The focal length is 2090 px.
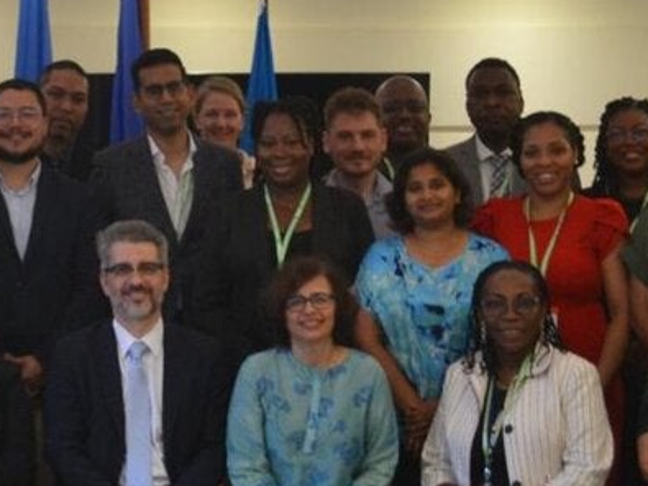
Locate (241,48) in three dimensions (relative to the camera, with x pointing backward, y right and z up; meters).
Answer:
(-11.77, -0.46, 1.09)

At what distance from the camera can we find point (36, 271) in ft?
19.5

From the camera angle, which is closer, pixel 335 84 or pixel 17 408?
pixel 17 408

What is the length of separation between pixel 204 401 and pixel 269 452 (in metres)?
0.22

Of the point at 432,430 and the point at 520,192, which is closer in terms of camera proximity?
the point at 432,430

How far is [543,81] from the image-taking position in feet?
39.2

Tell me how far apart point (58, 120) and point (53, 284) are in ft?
3.97

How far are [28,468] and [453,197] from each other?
1.35 metres

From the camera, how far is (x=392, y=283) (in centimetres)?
571

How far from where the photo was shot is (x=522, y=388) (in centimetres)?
537

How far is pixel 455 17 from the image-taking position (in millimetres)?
11924

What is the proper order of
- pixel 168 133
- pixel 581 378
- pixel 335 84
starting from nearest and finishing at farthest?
pixel 581 378
pixel 168 133
pixel 335 84

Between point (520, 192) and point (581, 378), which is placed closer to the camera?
point (581, 378)

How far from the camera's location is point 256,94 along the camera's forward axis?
1020 centimetres

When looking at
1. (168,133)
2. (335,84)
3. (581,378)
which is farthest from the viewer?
(335,84)

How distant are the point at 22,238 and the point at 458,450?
144 centimetres

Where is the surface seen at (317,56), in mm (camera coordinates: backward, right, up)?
(-11804, -41, 1046)

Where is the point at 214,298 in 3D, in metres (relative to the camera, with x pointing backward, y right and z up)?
(-5.92, -0.31, -0.16)

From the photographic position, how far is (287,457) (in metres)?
5.39

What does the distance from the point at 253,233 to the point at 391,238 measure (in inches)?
15.5

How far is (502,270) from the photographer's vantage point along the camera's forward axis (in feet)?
17.6

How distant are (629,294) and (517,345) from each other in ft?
1.87

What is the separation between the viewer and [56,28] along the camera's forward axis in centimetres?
1152
